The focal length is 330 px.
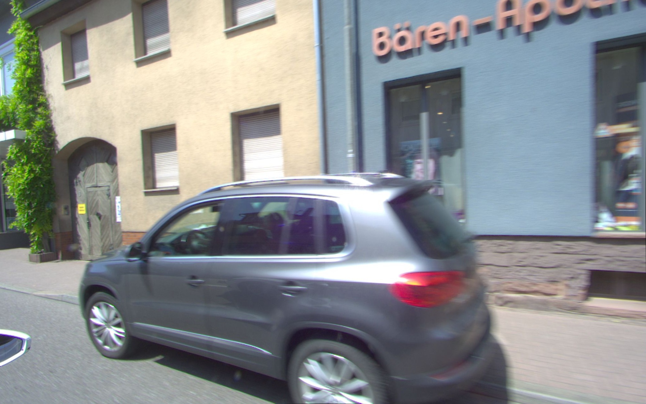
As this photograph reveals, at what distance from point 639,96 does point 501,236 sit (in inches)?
87.5

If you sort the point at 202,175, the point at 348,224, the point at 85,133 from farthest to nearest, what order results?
1. the point at 85,133
2. the point at 202,175
3. the point at 348,224

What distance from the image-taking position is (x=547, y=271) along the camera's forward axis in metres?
4.03

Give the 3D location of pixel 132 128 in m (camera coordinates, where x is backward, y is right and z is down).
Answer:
(-7.25, -4.19, -1.68)

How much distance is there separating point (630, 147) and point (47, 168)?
1173cm

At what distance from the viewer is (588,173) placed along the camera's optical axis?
12.4ft

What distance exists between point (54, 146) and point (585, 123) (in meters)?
11.2

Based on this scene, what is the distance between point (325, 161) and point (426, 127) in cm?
156

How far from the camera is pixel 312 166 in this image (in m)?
5.33

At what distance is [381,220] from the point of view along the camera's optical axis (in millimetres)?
2074

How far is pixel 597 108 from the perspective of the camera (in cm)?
387

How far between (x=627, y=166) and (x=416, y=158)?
2555 mm

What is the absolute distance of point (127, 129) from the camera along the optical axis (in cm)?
733

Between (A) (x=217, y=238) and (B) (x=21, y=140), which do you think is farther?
(B) (x=21, y=140)

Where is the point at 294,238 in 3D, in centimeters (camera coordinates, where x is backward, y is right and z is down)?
(-228, -20, 20)

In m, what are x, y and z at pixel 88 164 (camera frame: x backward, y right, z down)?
(-8.53, -6.05, -1.08)

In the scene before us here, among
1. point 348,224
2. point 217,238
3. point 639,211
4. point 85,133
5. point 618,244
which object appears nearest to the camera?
point 348,224

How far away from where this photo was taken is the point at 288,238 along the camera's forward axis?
2.30 meters

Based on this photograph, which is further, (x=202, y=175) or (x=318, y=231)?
(x=202, y=175)

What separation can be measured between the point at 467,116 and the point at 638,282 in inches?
105

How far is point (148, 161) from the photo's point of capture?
7260 millimetres

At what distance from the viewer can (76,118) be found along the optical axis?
8.18 m

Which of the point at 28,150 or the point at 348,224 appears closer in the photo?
the point at 348,224
